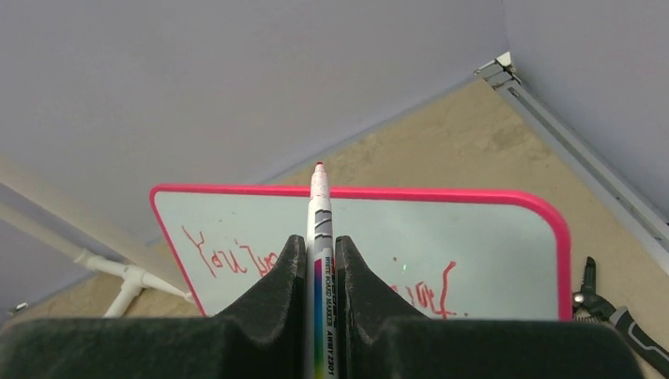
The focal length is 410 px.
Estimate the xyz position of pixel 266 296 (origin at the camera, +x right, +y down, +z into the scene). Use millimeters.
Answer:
(-16, 25, 93)

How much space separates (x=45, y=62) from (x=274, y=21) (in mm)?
343

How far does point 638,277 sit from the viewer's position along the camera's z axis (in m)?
0.391

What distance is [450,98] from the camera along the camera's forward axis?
686mm

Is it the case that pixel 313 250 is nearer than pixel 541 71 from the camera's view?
Yes

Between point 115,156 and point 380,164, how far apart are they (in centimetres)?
46.1

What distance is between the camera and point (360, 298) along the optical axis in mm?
92

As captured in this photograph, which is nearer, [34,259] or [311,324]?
[311,324]

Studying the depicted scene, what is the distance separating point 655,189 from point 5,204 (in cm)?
98.2

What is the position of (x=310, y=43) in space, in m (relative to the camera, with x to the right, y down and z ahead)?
(-0.038, -0.226, 0.637)

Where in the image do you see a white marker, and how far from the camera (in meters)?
(321,204), 0.150 meters

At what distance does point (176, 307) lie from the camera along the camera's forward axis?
65.5 cm

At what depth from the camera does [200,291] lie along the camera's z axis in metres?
0.407

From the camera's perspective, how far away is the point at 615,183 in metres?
0.480

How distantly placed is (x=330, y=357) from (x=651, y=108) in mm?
450

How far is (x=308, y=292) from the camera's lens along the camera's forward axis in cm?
11.7

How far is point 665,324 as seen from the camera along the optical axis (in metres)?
0.359

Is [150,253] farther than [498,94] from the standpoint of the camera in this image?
No
